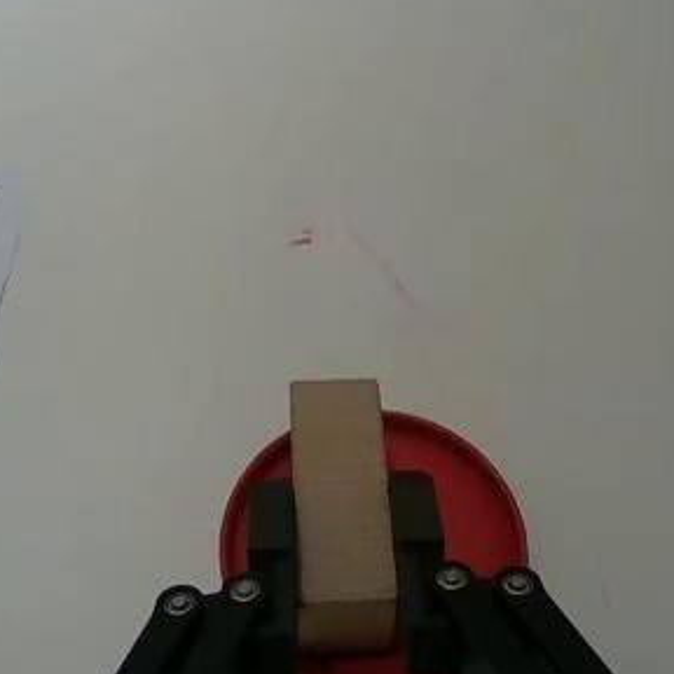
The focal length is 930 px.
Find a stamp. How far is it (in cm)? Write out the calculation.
Location: (340, 455)
Edges: (337, 381), (349, 652)
Span in pixels = sqrt((349 - 337)**2 + (652 - 381)**2) = 271 px
Physical span ~ 4.9 cm
Distance from the camera = focal length * physical span / span in pixels = 930 * 4.9 / 271 = 16.8 cm
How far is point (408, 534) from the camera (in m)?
0.160
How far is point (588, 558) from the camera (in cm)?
19.9
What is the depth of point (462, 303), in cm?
24.4
